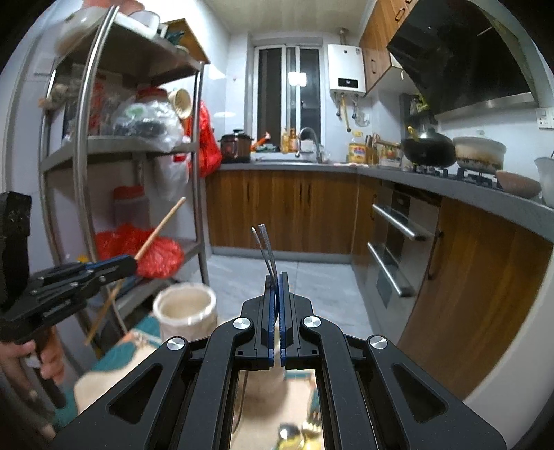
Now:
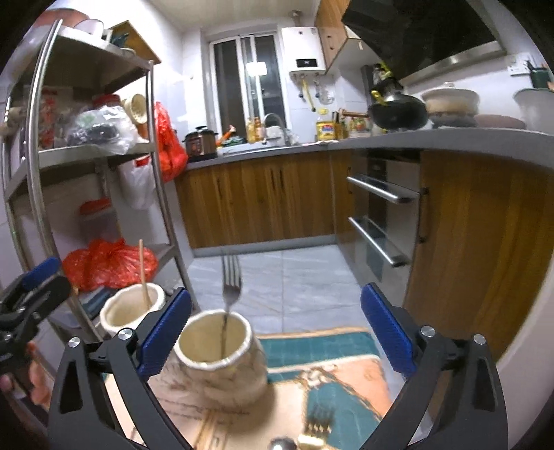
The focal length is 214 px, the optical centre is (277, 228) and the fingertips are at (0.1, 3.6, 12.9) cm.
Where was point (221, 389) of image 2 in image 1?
[252, 379]
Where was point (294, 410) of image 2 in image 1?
[302, 403]
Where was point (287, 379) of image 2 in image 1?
[299, 379]
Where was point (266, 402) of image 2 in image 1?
[280, 394]
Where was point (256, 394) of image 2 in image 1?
[276, 387]
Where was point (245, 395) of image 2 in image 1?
[268, 386]
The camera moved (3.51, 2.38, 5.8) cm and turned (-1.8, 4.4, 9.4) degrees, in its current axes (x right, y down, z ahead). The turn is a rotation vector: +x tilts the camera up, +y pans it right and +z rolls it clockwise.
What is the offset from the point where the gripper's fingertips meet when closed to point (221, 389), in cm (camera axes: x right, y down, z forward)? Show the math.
Match in image 1: (252, 379)
Lens distortion: too large to triangulate
Depth: about 14.9 cm
Right of the camera: about -5.1 cm
Down from the camera: about 14.6 cm
Offset = (right, down, depth) - fingertips = (-5.1, 14.6, 14.9) - (0.1, 3.6, 12.9) = (-5.2, 11.0, 2.0) cm
Would the fingertips close on that exact spot? no
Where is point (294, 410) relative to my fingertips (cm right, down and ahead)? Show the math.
Match in image 1: (302, 403)
Lens distortion: significant, but it mostly cancels in the depth
Corrected for the turn = (302, 403) rotated by (1.8, -4.4, -9.4) degrees = (312, 385)
Parallax in y = 385 - 410 = -25 px
Pixels from centre = 385 - 228 = 157 px
Depth = (focal length * move down - pixels from centre * move ahead) / parallax = (214 * 2.38 - 157 * 5.8) / (-25) = (509.32 - 910.6) / (-25) = -401.28 / (-25) = 16.1 cm
Right of the camera: about 1.8 cm
Down from the camera: about 18.8 cm
Offset = (right, down, depth) - fingertips = (1.8, 18.8, 16.1) - (0.1, 3.6, 12.9) = (1.7, 15.2, 3.2) cm
Would the fingertips close on that exact spot? no
